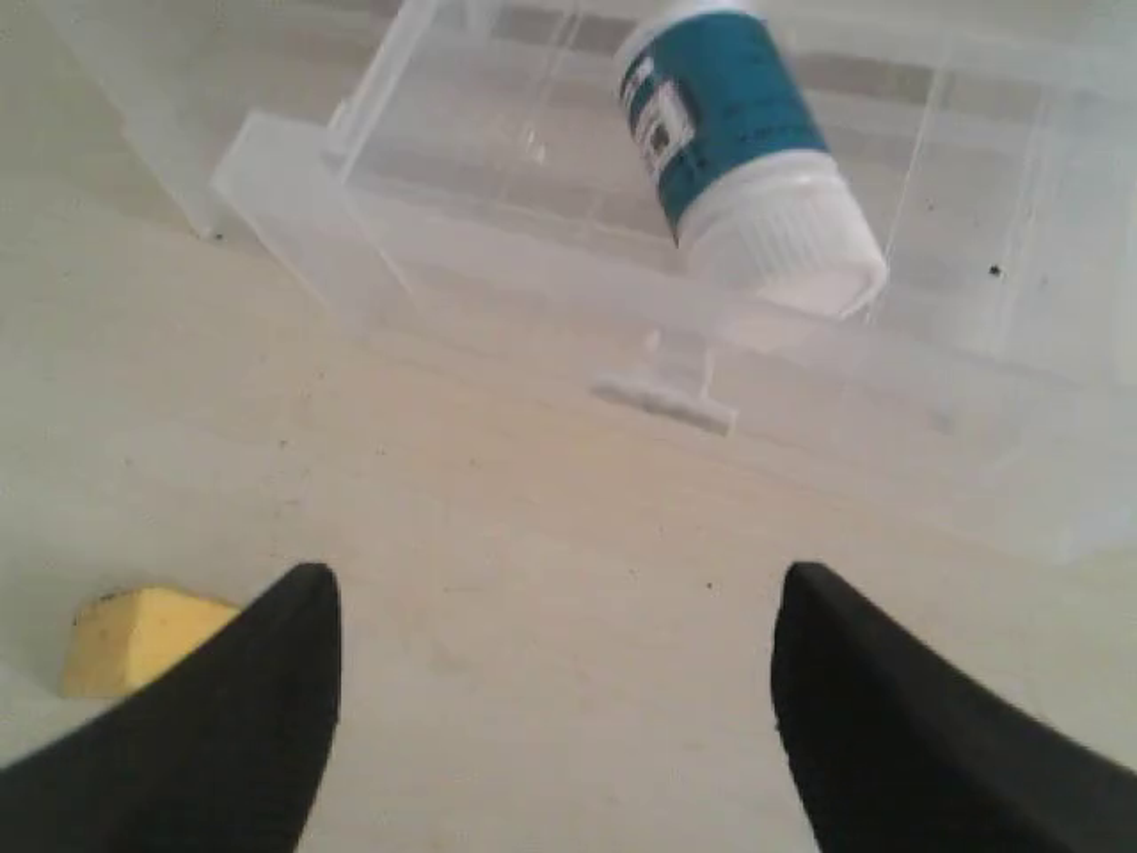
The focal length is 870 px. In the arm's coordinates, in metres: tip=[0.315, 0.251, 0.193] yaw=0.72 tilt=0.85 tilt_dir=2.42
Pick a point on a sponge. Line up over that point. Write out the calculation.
Sponge: at (134, 638)
Spot straight below the gripper: (635, 762)
Error right in the picture ≈ -0.168 m
Error up in the picture ≈ 0.036 m
Picture right, in the arm's axes = (cos(yaw), sin(yaw)) = (cos(0.72), sin(0.72)) = (0.752, 0.659)
Picture up, in the arm's axes = (-sin(yaw), cos(yaw)) = (-0.659, 0.752)
Move = error right × picture right + error up × picture up = -0.168 × (0.752, 0.659) + 0.036 × (-0.659, 0.752) = (-0.150, -0.084) m
New position = tip + move = (0.315, 0.251) + (-0.150, -0.084) = (0.165, 0.167) m
Length of the move = √((-0.150)² + (-0.084)²) = 0.172 m
Lined up to begin with (within 0.02 m)? 0.172 ≥ 0.02, so no
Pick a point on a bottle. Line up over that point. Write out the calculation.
Bottle: at (748, 153)
Spot straight below the gripper: (635, 762)
Error right in the picture ≈ 0.043 m
Error up in the picture ≈ 0.147 m
Picture right, in the arm's axes = (cos(yaw), sin(yaw)) = (cos(0.72), sin(0.72)) = (0.752, 0.659)
Picture up, in the arm's axes = (-sin(yaw), cos(yaw)) = (-0.659, 0.752)
Move = error right × picture right + error up × picture up = 0.043 × (0.752, 0.659) + 0.147 × (-0.659, 0.752) = (-0.065, 0.139) m
New position = tip + move = (0.315, 0.251) + (-0.065, 0.139) = (0.250, 0.390) m
Length of the move = √((-0.065)² + 0.139²) = 0.153 m
Lined up to begin with (within 0.02 m)? 0.153 ≥ 0.02, so no
